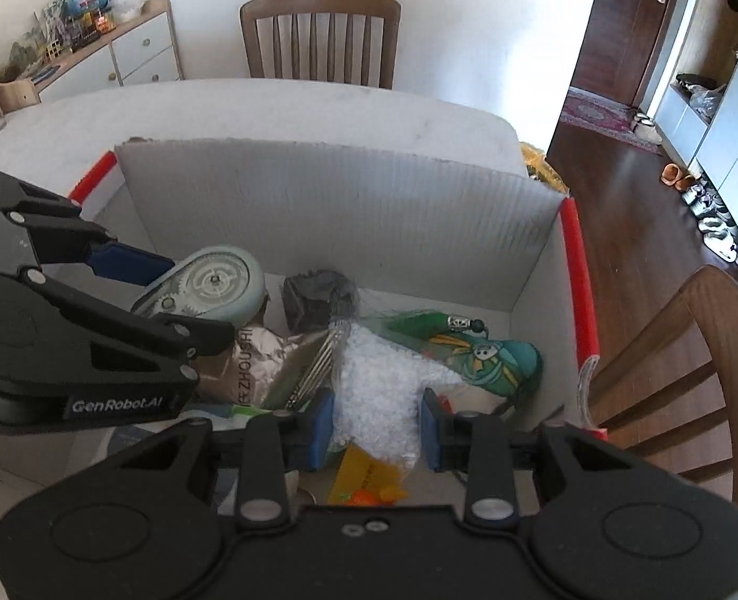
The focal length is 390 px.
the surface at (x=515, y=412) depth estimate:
18.0 cm
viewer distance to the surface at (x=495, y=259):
22.5 cm
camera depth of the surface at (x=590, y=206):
152.6 cm
